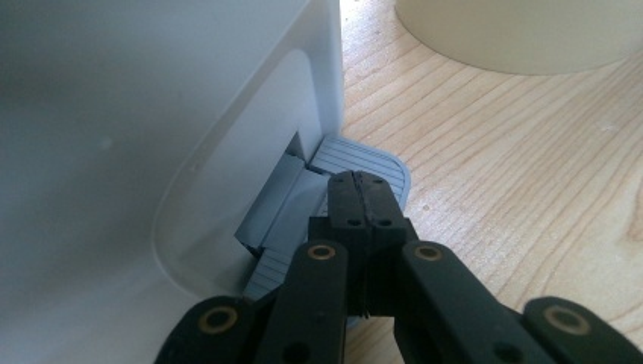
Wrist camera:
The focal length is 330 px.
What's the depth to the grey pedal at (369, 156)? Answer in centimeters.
It's about 12.7 centimeters away.
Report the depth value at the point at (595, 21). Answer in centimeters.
Maybe 12.7 centimeters.
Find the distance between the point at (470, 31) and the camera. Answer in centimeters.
Depth: 14.6 centimeters.
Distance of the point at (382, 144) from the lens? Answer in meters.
The camera is 0.144 meters from the point at (382, 144).
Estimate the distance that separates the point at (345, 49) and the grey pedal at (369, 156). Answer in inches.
It comes to 3.1 inches.
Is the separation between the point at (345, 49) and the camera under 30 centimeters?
yes
